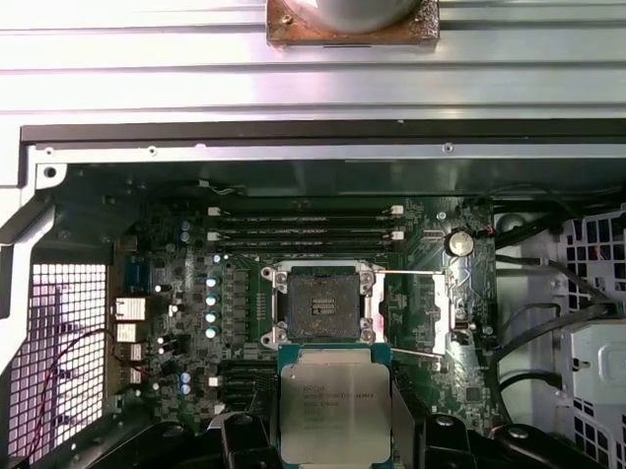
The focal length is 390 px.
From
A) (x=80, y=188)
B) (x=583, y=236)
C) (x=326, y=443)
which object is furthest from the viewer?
(x=583, y=236)

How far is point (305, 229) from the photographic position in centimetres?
32.7

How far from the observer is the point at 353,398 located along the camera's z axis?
15.1cm

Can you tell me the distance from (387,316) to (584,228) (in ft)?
0.556

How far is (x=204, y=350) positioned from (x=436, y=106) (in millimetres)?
291

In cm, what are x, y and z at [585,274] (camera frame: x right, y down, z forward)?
(21.4, 3.1, 30.5)

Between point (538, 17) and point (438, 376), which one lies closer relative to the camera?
point (438, 376)

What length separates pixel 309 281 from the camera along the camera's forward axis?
322mm

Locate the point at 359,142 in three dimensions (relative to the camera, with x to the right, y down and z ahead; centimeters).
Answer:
(2.1, -4.3, 18.1)

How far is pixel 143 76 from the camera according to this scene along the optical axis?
0.355 metres

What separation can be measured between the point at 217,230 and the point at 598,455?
1.110 feet

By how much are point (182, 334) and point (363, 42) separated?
0.302m

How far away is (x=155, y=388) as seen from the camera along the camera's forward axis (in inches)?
12.14

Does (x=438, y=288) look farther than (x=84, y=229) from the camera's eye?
Yes

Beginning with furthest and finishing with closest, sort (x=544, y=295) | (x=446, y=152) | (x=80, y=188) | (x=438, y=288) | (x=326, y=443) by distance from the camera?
(x=544, y=295), (x=438, y=288), (x=80, y=188), (x=446, y=152), (x=326, y=443)

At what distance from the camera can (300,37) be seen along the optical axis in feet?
1.152

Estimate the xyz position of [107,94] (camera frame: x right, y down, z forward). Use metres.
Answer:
(-0.187, -0.128, 0.354)

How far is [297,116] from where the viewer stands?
0.352 meters

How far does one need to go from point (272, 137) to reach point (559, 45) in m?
0.321

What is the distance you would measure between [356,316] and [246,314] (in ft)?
0.294

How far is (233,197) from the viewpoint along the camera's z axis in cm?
33.1

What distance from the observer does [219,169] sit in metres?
0.254

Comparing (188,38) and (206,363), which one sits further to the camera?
(188,38)
